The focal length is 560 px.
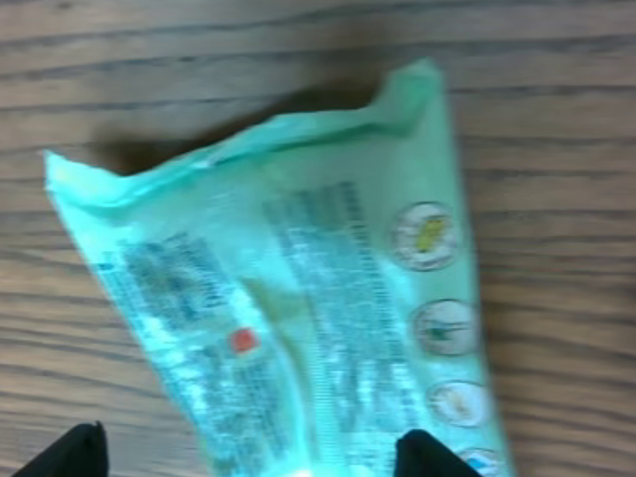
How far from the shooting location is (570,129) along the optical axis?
12.7 cm

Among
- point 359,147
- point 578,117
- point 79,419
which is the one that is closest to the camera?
point 359,147

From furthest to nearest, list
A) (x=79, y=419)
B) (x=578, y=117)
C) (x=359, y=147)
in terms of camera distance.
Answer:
(x=79, y=419), (x=578, y=117), (x=359, y=147)

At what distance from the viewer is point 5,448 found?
0.515ft

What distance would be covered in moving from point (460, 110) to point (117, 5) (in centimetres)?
7.8

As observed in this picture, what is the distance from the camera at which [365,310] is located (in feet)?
0.39

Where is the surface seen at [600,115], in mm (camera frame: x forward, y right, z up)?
(126, 60, 26)

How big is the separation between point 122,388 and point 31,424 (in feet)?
0.11

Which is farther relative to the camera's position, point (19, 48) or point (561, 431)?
point (561, 431)

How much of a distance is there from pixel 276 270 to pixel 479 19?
67 mm

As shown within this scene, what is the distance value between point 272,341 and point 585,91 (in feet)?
0.28

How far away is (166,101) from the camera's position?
4.86 inches

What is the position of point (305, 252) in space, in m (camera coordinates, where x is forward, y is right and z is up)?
(0.112, -0.003, -0.003)

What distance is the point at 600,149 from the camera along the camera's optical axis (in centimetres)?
12.9

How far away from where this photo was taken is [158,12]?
4.60 inches

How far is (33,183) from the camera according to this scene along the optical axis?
0.424 ft

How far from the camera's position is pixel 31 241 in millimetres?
134

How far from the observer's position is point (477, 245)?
0.14 meters

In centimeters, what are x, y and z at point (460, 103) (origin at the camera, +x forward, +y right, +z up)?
(12.5, 3.0, 2.9)

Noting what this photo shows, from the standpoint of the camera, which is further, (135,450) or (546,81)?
(135,450)

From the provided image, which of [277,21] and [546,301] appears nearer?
[277,21]

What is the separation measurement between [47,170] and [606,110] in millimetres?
127
